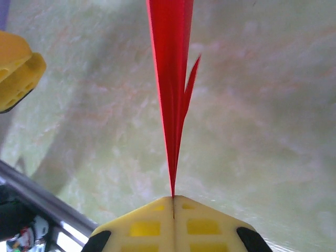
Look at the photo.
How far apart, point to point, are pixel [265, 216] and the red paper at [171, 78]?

~0.161 meters.

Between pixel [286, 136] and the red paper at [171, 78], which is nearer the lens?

The red paper at [171, 78].

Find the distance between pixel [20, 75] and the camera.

~0.186 meters.

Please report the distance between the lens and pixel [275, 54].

~0.193 meters.

